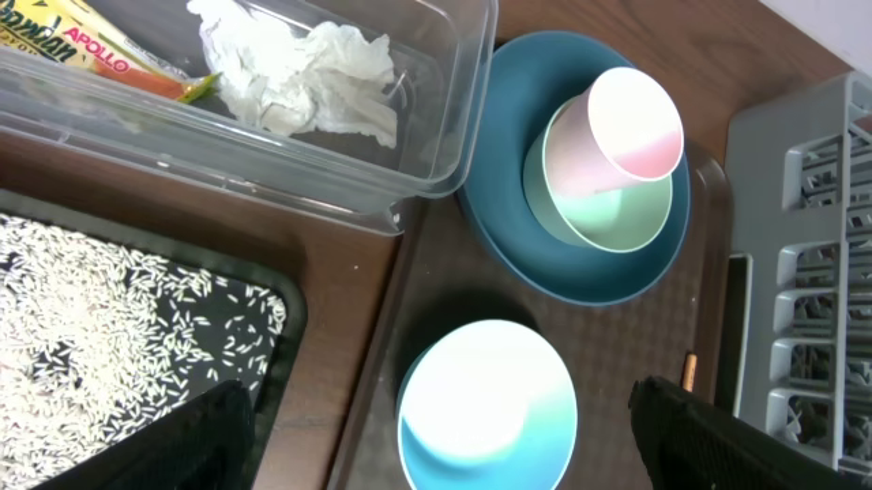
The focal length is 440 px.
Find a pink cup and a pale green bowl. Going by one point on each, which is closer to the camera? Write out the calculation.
Pink cup: pixel (616, 142), depth ≈ 31.1 cm
Pale green bowl: pixel (613, 222), depth ≈ 34.7 cm
Depths: 31.1 < 34.7
Answer: pink cup
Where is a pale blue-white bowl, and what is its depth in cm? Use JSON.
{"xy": [485, 407], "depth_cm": 30.8}
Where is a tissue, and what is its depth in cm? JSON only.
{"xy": [301, 83], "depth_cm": 26.6}
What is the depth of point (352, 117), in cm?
28.3
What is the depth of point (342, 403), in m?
0.280
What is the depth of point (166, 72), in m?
0.246
